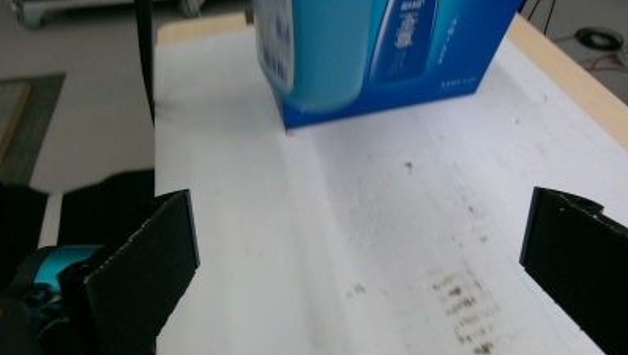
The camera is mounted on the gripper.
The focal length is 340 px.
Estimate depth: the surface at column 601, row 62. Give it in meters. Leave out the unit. 1.595
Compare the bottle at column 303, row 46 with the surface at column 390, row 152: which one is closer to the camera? bottle at column 303, row 46
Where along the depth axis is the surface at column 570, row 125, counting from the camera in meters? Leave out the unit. 0.396
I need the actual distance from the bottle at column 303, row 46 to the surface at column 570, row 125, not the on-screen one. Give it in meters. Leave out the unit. 0.332
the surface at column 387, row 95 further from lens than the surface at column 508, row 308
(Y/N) Y
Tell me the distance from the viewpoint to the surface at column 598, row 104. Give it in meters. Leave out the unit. 0.440
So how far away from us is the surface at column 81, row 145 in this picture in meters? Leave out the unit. 1.393
